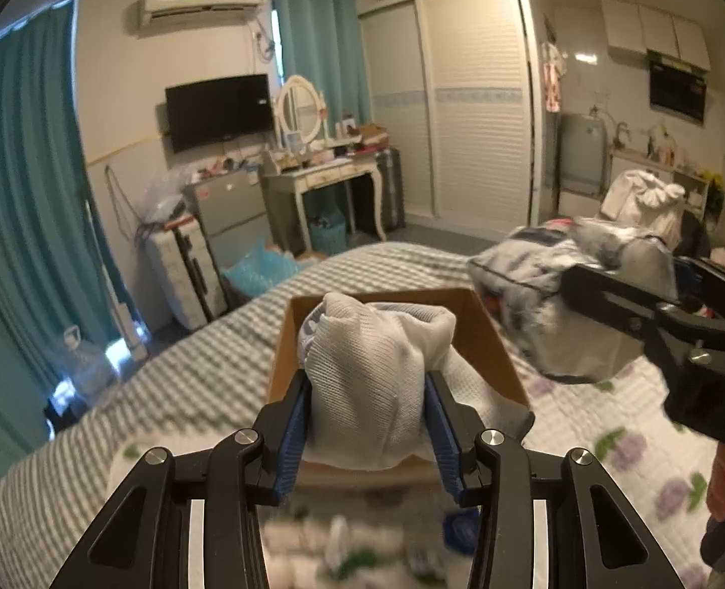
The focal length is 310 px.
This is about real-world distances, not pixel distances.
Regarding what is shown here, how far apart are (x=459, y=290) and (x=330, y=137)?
2.203 meters

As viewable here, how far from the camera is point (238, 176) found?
1.522 m

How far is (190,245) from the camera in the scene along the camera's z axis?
54.50 inches

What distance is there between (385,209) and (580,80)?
8.342ft

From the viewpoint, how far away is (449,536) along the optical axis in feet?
0.656

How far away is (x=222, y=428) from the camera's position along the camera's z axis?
12.02 inches

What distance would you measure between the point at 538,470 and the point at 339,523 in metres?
0.196

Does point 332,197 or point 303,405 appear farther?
point 332,197

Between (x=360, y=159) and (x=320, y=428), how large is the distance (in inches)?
85.32

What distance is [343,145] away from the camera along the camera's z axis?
2032 millimetres

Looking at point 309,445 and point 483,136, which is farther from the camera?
point 483,136

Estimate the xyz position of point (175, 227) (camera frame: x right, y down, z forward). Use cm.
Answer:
(-92.3, -33.7, 131.3)

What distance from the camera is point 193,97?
136.1 centimetres

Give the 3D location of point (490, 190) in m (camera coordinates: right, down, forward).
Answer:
(0.930, -0.763, 2.045)

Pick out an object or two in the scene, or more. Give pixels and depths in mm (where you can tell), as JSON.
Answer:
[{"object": "quilted bed", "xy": [636, 445]}, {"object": "open cardboard box", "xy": [490, 349], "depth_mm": 298}]

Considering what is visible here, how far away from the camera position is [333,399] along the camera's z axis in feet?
0.331

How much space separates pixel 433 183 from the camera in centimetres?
235.4

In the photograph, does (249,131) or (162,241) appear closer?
(162,241)
